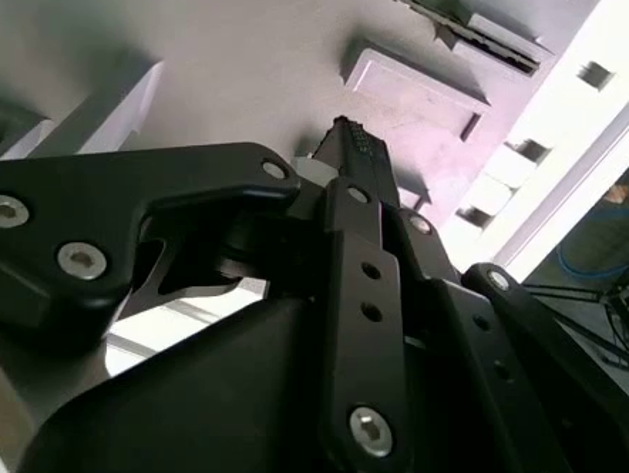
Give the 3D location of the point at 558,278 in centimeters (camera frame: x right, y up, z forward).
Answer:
(57.9, -9.8, 135.0)

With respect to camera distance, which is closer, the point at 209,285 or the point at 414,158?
the point at 209,285

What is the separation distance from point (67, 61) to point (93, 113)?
0.211 feet

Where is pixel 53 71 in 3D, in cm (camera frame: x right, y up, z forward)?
(-10.5, 6.6, 22.0)

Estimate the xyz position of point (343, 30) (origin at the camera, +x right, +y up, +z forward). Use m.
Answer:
(0.011, 0.079, 0.211)

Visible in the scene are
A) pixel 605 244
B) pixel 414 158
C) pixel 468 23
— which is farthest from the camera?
pixel 605 244

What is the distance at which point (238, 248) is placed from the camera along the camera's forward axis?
0.113 metres

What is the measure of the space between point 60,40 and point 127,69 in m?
0.031

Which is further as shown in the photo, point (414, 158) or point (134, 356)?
point (134, 356)

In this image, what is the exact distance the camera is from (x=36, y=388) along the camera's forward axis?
7.0cm

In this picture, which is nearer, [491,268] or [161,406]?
[161,406]

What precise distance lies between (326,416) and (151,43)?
0.613ft

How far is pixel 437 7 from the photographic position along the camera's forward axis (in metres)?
0.206

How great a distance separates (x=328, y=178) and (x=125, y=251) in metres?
0.067

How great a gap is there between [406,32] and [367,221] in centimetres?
12.3

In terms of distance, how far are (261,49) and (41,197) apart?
15.0 centimetres

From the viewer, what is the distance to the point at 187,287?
11.0 centimetres

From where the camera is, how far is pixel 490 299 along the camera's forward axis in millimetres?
119

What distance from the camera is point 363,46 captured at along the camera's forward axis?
0.682 feet

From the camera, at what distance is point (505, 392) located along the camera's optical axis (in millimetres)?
84

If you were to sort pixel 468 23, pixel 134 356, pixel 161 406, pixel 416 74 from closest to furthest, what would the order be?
pixel 161 406 < pixel 468 23 < pixel 416 74 < pixel 134 356

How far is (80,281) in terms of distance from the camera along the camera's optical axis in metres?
0.073

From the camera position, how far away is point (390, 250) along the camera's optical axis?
0.409 ft
